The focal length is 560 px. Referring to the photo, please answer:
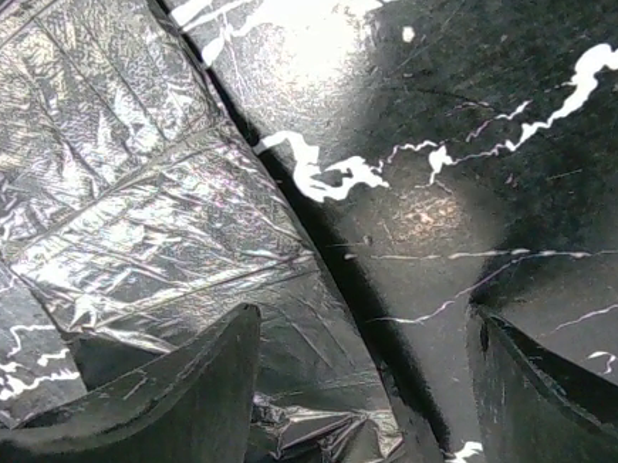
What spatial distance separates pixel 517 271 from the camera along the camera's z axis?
0.440 feet

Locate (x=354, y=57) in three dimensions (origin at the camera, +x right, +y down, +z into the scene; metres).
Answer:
(0.010, -0.037, 0.119)

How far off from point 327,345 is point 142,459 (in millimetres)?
105

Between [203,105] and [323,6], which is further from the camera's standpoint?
[203,105]

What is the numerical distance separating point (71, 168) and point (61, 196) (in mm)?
13

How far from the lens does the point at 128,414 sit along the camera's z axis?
0.08 metres

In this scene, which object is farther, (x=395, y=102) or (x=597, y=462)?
(x=395, y=102)

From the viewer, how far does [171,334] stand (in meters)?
0.20

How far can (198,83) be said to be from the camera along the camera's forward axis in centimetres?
13.6

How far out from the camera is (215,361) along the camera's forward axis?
0.11 metres

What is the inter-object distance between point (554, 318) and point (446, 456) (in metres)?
0.07

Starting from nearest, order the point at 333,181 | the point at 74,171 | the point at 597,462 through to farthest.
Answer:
1. the point at 597,462
2. the point at 333,181
3. the point at 74,171

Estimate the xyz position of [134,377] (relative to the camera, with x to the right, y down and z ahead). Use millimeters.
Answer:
(-30, 25, 99)

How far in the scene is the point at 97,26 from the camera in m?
0.14

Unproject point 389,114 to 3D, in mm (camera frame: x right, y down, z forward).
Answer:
(18, -26, 123)

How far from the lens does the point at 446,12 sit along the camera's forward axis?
0.350 feet

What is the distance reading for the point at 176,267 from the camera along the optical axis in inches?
6.97

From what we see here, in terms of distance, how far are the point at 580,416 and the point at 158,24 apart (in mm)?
117

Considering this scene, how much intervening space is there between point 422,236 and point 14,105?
11.6 centimetres

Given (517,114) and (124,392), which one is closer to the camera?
(124,392)

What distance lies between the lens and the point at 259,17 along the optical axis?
0.12m

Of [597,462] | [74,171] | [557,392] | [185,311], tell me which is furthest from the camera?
[185,311]

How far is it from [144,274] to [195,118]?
0.210 ft
